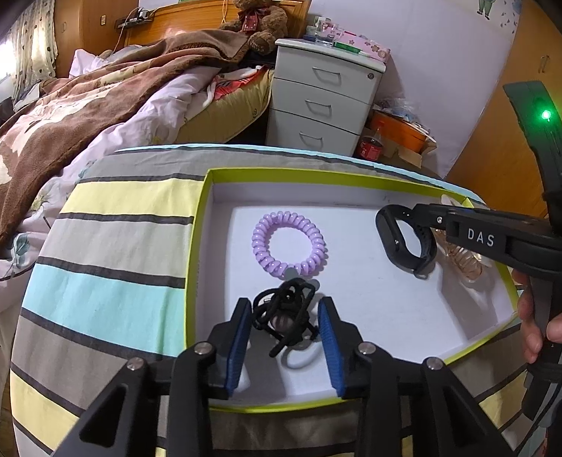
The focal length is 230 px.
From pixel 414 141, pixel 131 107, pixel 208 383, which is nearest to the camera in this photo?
pixel 208 383

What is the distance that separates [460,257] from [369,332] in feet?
0.41

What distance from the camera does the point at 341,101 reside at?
759 mm

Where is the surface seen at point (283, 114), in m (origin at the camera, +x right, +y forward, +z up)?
(0.007, 0.879, 0.474)

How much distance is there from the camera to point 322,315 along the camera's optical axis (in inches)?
4.20

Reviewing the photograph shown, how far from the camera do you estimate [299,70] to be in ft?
2.35

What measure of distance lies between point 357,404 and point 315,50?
36.01 inches

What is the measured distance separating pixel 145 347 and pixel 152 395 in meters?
0.06

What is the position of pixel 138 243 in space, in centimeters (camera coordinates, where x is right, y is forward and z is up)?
(-10.7, 15.2, -0.9)

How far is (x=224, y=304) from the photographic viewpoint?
13.1 cm

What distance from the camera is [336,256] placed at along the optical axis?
6.53 inches

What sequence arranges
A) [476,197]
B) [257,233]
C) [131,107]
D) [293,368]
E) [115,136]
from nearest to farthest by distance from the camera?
[293,368] < [257,233] < [476,197] < [115,136] < [131,107]

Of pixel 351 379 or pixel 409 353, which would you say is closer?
pixel 351 379

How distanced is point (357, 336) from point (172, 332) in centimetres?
10.4

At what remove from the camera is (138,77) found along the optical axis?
55.8cm

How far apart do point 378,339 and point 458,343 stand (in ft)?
0.27

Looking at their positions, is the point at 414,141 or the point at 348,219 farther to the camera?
the point at 414,141

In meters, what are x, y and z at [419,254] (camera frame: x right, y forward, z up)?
(0.125, 0.181, -0.022)

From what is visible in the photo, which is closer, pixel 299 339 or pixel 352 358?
pixel 352 358

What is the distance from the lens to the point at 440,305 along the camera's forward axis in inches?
5.89

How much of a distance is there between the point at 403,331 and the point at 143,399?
6.13 inches

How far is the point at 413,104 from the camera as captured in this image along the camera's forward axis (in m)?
0.99

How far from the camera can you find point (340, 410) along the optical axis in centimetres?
10.0
